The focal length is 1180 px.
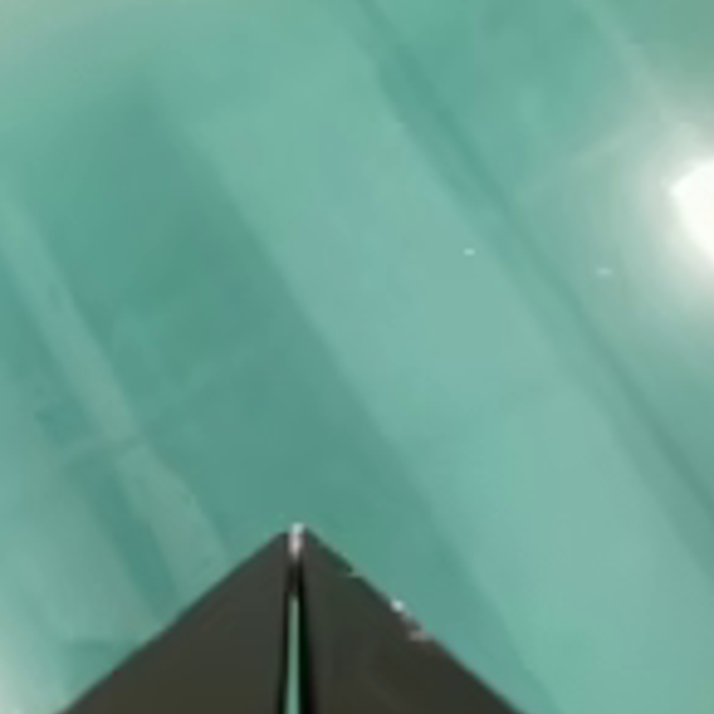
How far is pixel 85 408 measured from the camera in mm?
489

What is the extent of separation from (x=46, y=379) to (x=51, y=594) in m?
0.090

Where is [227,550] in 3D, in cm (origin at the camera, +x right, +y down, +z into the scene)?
(-5.4, 8.0, 48.3)

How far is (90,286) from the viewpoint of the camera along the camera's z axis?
504 mm

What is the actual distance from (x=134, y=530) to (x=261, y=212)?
0.503 feet

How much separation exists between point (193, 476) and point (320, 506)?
2.16 inches

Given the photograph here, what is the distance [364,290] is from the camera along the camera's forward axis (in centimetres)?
52.7

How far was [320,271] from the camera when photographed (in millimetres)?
526

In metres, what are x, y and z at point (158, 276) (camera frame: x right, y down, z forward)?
(-0.086, -0.035, 0.511)

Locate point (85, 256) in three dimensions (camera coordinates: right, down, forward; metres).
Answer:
(-0.118, -0.044, 0.508)

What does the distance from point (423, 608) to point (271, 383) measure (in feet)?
0.377

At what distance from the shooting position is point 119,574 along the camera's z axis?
472mm

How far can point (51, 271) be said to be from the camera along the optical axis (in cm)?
50.3

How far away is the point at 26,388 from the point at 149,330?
5.7cm

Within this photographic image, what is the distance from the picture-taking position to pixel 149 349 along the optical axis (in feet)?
1.644

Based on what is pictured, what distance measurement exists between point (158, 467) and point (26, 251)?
111 mm

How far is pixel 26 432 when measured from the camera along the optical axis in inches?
18.96

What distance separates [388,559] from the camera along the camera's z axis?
19.48 inches
